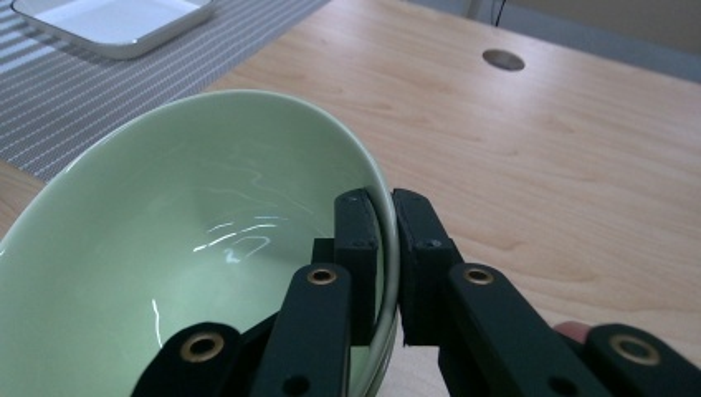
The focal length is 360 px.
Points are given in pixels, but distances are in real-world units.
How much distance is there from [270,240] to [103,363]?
0.265 feet

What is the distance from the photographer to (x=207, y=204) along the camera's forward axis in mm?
174

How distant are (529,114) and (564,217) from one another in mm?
127

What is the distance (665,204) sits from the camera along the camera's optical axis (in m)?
0.287

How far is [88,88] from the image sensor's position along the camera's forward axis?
306mm

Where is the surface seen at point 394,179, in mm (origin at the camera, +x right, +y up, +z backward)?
(34, 14, -274)

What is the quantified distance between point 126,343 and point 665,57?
8.623ft

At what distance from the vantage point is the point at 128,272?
15.7cm

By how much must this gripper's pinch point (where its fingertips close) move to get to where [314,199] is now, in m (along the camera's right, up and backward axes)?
(-0.025, 0.006, -0.052)

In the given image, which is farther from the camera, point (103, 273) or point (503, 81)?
point (503, 81)

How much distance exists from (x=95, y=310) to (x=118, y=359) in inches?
0.83

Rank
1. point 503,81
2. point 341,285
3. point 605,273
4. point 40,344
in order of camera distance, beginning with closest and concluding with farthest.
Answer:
point 341,285 < point 40,344 < point 605,273 < point 503,81

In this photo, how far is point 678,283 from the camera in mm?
239

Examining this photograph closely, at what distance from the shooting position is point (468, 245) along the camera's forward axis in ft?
0.795

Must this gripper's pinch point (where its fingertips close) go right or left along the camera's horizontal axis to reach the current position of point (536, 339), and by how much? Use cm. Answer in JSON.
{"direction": "right", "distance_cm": 1.9}

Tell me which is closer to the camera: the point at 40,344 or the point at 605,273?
the point at 40,344

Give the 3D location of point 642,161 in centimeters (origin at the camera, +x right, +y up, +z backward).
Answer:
(26.2, 3.3, -32.0)

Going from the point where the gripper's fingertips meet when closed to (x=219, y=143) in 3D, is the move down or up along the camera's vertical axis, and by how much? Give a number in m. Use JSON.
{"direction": "up", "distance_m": 0.032}

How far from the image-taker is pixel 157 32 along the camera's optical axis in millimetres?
346

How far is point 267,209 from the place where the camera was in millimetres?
177

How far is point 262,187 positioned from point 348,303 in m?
0.120

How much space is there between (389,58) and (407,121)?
0.109 meters

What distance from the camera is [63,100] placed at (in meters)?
0.293

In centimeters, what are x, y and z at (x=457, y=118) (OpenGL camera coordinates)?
(9.9, 7.4, -33.3)

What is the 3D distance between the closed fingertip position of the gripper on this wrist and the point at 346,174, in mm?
26

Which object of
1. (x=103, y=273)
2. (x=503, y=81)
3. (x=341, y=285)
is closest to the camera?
(x=341, y=285)

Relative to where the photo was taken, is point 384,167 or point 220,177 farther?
point 384,167
